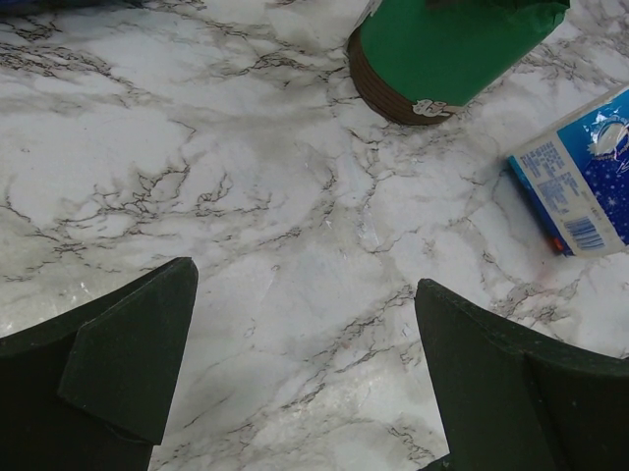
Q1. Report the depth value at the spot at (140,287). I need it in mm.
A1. 117mm

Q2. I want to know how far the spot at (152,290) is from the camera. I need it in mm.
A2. 120mm

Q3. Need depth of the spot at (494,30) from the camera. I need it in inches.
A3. 9.3in

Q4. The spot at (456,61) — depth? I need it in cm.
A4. 26.1cm

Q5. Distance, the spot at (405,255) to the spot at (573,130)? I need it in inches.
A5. 6.3in

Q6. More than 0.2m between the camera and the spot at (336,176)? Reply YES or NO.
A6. YES

